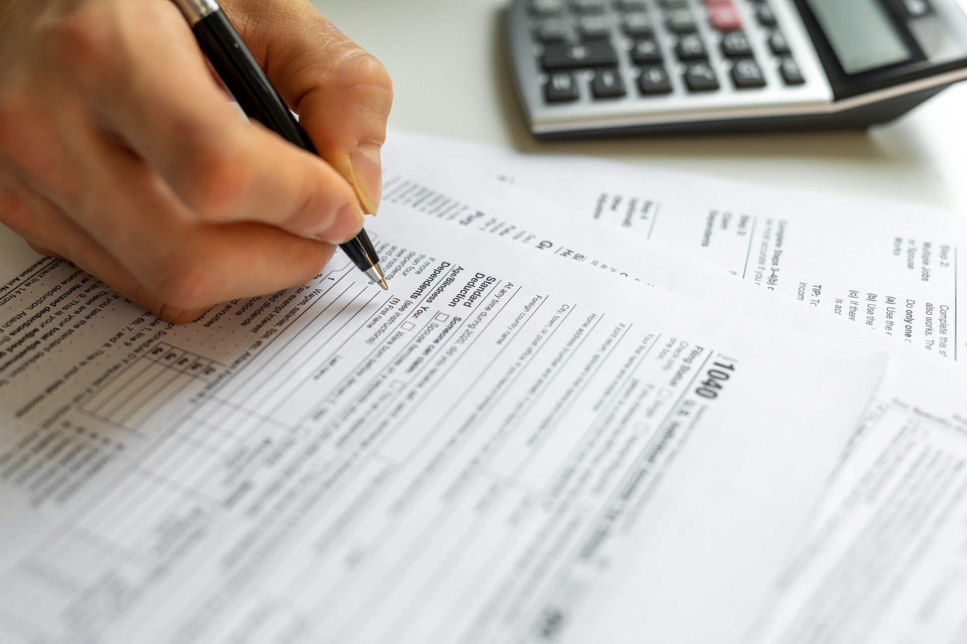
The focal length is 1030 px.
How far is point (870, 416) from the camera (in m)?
0.254
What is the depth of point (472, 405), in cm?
25.1
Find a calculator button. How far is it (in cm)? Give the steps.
Pixel: (578, 55)
Opposite edges: (541, 57), (614, 53)
Size in pixels = √((614 − 541)² + (57 − 53)²) = 73 px
True size ≈ 2.6 cm
Depth = focal length × true size / size in pixels = 1030 × 2.6 / 73 = 36.7 cm
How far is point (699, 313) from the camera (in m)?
0.275
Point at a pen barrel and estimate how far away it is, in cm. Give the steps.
Pixel: (263, 103)
Opposite edges: (205, 16), (373, 265)
Size in pixels = √((373 − 205)² + (265 − 16)²) = 300 px
True size ≈ 7.6 cm
Depth = focal length × true size / size in pixels = 1030 × 7.6 / 300 = 26.1 cm
